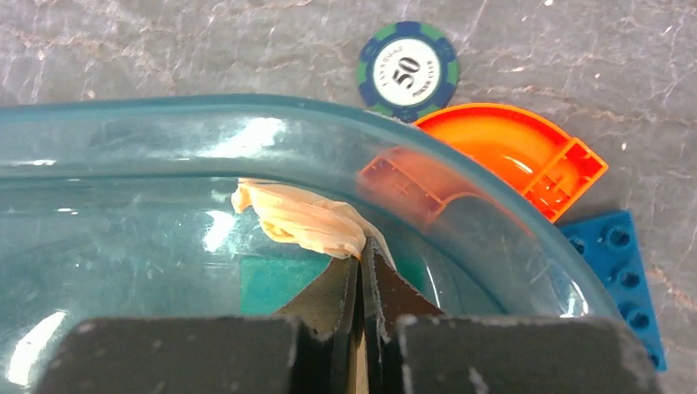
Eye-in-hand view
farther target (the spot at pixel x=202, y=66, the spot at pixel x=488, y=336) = The spot at pixel x=202, y=66
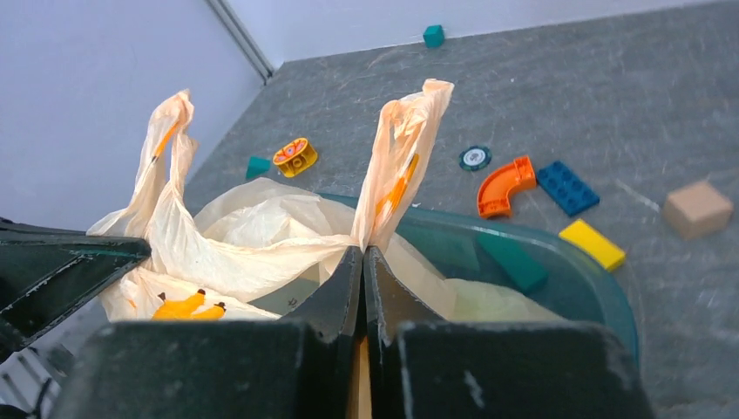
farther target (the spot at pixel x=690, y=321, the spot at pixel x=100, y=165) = The spot at pixel x=100, y=165
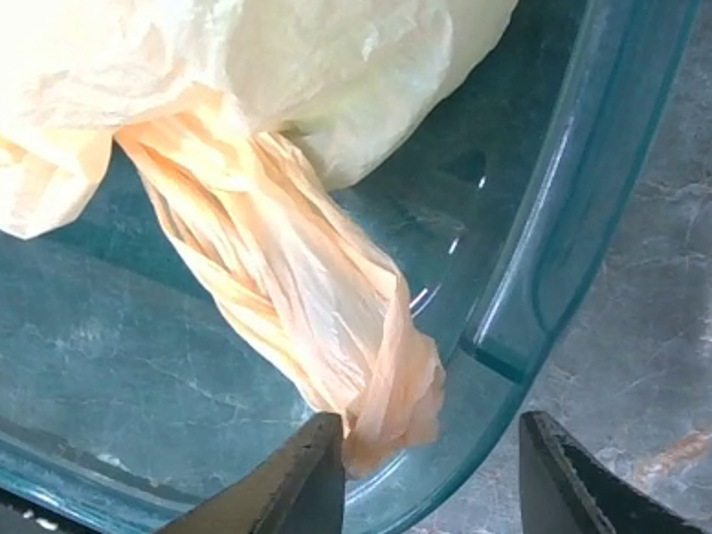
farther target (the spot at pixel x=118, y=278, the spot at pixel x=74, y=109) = The spot at pixel x=118, y=278
